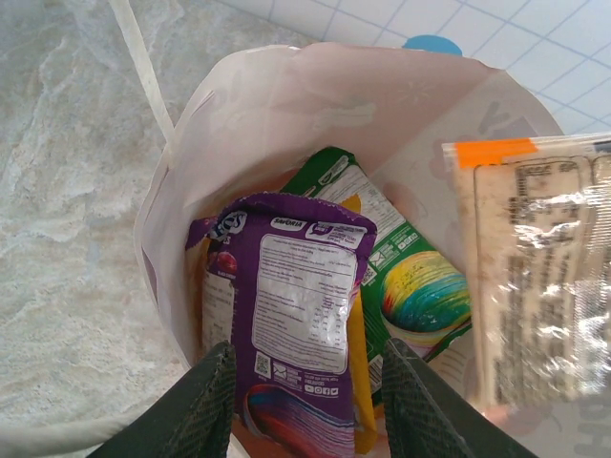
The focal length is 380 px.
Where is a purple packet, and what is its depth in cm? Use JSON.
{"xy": [287, 255], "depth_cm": 19.0}
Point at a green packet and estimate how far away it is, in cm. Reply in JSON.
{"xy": [414, 295], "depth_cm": 23.1}
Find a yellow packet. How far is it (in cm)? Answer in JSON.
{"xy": [366, 431], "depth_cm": 21.0}
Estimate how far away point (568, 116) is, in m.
0.613
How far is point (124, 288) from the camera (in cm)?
33.4
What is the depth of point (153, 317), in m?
0.335
